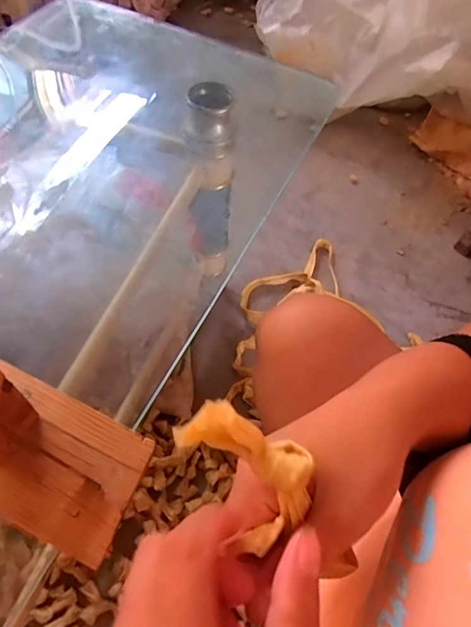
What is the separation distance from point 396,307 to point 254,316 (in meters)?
0.327

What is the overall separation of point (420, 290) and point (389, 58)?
542mm

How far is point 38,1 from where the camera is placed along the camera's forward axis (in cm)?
124.7

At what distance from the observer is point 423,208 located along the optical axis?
116.0cm

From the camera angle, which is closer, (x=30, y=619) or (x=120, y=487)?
(x=120, y=487)

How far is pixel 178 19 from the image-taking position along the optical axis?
1552 mm

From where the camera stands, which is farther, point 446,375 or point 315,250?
point 315,250

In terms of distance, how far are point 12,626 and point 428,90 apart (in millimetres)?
1302

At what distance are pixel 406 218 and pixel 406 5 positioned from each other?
46.3cm

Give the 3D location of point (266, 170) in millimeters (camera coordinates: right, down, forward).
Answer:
(79, -360, 1135)

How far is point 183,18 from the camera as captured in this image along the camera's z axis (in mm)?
1558

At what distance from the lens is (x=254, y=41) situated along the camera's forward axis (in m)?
1.438

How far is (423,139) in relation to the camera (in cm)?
123.5

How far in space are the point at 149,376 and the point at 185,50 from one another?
0.522 m

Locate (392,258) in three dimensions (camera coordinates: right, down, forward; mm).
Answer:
(373, -130, 1073)

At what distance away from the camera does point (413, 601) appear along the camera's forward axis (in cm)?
21.4

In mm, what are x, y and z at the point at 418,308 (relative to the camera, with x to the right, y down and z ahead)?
(410, -12, 1008)

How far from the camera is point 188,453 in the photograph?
757 millimetres

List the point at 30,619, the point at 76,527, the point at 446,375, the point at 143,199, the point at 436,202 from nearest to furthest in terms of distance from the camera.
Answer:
the point at 446,375 → the point at 76,527 → the point at 143,199 → the point at 30,619 → the point at 436,202

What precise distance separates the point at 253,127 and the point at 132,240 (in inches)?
26.95

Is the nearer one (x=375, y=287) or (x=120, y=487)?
(x=120, y=487)

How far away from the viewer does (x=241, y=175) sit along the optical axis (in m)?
1.149

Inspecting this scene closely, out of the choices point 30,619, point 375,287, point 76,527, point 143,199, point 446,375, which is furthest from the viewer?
point 375,287
